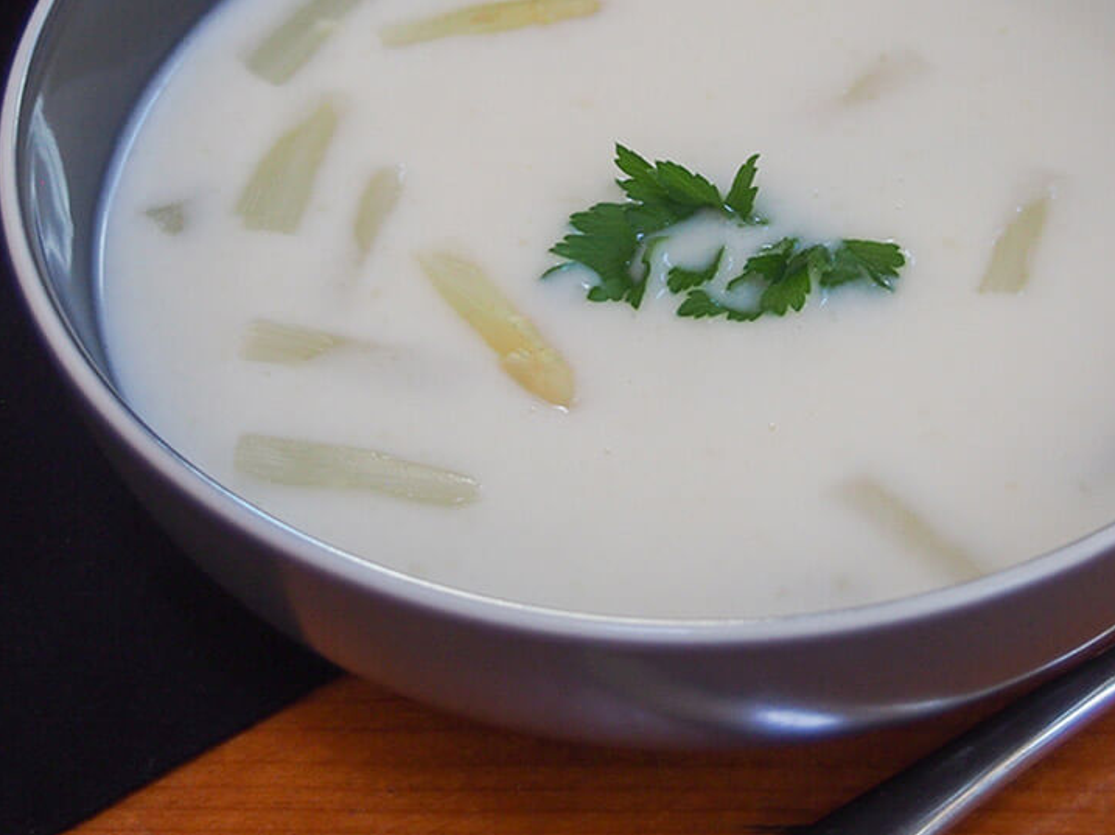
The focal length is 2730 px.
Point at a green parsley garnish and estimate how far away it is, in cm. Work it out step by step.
Pixel: (694, 286)
Edges: (571, 223), (896, 279)
Size in pixels = √((896 - 571)² + (279 - 223)²) = 330 px
True size ≈ 4.3 cm
Distance from the camera = focal length × true size / size in pixels = 2730 × 4.3 / 330 = 35.6 cm
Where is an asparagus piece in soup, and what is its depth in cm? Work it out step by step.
Pixel: (349, 470)
Edges: (235, 451), (478, 490)
Size in pixels = √((478 - 235)² + (490 - 451)²) = 246 px
True size ≈ 3.0 cm
Distance from the camera = focal length × true size / size in pixels = 2730 × 3.0 / 246 = 33.3 cm
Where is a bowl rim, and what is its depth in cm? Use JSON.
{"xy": [691, 625], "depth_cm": 28.0}
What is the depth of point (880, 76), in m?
0.391
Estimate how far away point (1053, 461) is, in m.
0.337
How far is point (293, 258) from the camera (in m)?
0.365
